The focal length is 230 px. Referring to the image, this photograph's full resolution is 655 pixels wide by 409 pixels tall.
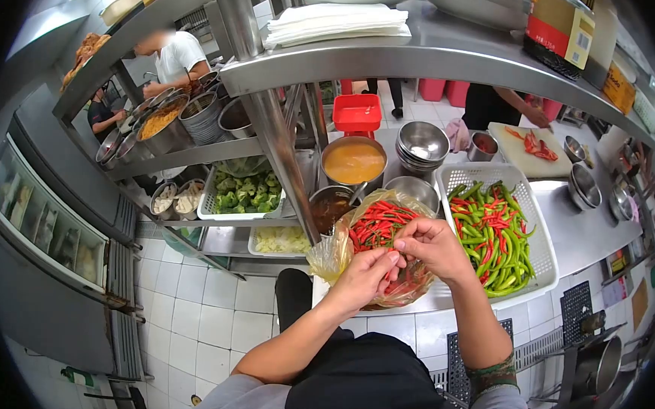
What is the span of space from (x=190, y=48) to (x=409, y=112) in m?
2.03

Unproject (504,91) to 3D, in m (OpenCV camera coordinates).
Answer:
(0.754, -0.483, 0.686)

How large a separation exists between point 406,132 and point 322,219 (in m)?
0.39

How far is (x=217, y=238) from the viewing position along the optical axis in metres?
1.05

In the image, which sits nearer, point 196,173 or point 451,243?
point 451,243

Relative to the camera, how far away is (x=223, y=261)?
1.24 metres

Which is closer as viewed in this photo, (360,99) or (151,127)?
(151,127)

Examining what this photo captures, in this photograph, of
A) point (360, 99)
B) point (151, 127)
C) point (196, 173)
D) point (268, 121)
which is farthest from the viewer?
point (196, 173)

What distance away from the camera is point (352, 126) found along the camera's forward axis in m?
0.68

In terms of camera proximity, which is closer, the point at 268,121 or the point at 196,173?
the point at 268,121

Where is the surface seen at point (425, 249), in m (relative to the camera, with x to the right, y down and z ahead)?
(0.136, 0.062, 0.299)

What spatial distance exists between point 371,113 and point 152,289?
2.00 m

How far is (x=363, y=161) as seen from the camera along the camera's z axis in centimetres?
69.4

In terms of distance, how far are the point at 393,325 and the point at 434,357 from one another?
15.19 inches

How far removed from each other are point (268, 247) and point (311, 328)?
2.221 feet

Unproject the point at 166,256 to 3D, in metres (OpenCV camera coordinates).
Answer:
(-1.341, 0.437, 1.557)

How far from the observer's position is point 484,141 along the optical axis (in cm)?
70.6

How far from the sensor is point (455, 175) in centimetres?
74.1

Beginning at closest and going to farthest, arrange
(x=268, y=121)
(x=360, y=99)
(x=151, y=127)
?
(x=268, y=121), (x=151, y=127), (x=360, y=99)

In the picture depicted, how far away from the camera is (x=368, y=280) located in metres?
0.30

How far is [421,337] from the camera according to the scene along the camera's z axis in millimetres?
1153

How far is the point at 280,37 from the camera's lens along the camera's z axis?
17.3 centimetres

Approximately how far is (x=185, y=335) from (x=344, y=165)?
1633 mm
